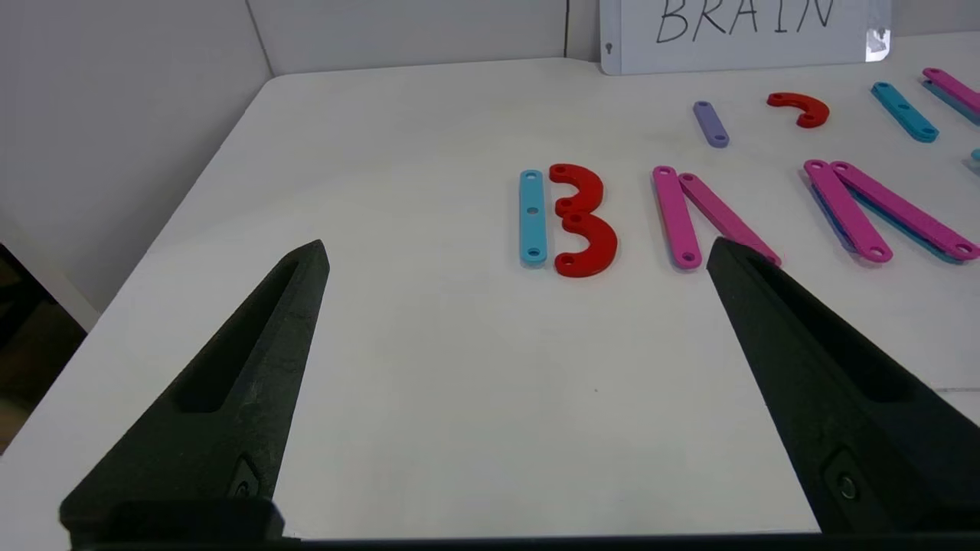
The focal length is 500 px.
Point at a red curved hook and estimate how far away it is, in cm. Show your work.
Position in the image: (815, 115)
Opposite edges: (771, 94), (826, 121)
Size in the image = √((826 − 771)² + (121 − 94)²) = 61 px
Actual size ≈ 6.3 cm
Distance from the camera = focal length × actual size ÷ size in the image = 500 × 6.3 ÷ 61 = 51.6 cm
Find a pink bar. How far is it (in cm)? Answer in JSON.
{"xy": [726, 220], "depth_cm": 38.5}
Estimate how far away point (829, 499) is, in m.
0.080
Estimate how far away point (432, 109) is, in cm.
55.3
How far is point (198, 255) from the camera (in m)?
0.405
